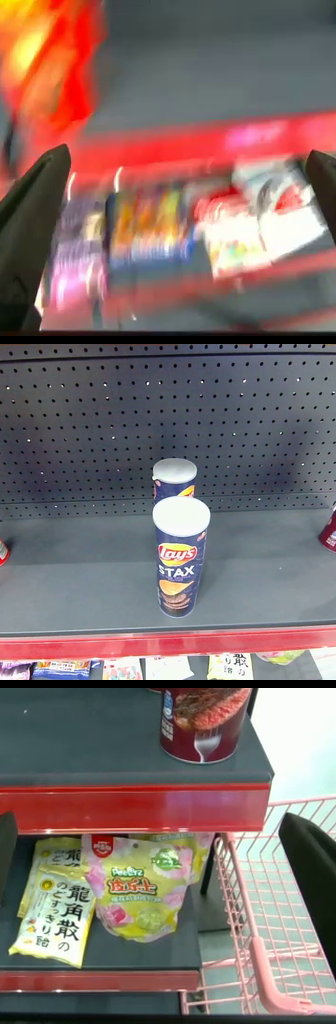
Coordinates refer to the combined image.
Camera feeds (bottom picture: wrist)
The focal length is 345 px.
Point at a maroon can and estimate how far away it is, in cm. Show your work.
Location: (206, 699)
Edges: (161, 703), (245, 705)
Apparent size = √((245 - 161)² + (705 - 703)²) = 84 px
Physical size ≈ 6.1 cm
Distance = focal length · physical size / apparent size = 345 · 6.1 / 84 = 25.1 cm
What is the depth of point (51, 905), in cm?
63.6
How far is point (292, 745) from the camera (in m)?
1.93
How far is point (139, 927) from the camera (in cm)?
58.6
